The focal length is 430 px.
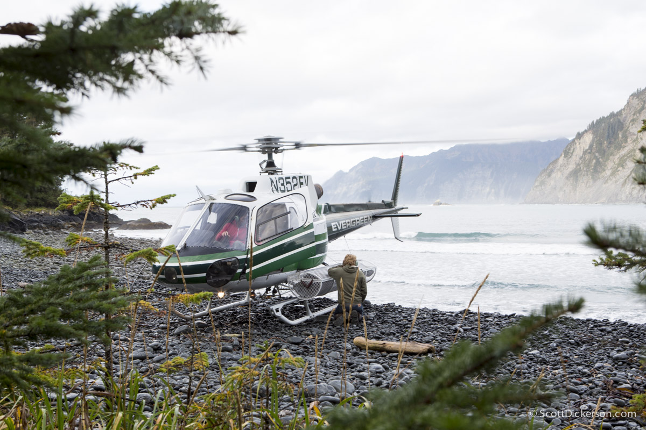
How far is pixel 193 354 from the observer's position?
256cm

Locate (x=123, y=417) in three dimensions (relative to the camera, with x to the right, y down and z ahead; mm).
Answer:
(-1125, 1143, 2447)

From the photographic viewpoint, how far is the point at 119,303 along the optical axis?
1856mm

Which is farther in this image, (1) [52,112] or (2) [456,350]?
(1) [52,112]

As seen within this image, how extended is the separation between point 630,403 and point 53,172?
4.18m

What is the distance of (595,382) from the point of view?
17.6 ft

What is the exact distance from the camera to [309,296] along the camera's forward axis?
25.5ft

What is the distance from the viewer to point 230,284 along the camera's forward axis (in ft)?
23.4

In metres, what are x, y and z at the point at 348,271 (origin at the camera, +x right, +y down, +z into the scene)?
(0.46, 1.01, 7.74)

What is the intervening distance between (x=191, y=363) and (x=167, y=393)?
28.2 inches

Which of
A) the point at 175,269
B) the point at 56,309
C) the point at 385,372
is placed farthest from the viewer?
the point at 175,269

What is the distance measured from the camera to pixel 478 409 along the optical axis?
68 cm

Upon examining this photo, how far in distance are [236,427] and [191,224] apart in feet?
17.7

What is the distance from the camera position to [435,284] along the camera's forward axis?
15.6 metres

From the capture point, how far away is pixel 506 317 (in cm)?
1006

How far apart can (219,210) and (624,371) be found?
6.41 m

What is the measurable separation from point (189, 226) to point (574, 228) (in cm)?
4240

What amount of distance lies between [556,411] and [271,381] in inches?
125

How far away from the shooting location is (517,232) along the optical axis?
39.8m

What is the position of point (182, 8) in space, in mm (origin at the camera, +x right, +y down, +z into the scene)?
(-391, -574, 1205)

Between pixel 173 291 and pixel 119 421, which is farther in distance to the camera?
pixel 173 291

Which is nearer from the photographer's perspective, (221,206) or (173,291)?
(221,206)

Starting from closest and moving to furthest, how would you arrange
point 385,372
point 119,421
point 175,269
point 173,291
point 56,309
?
point 56,309
point 119,421
point 385,372
point 175,269
point 173,291
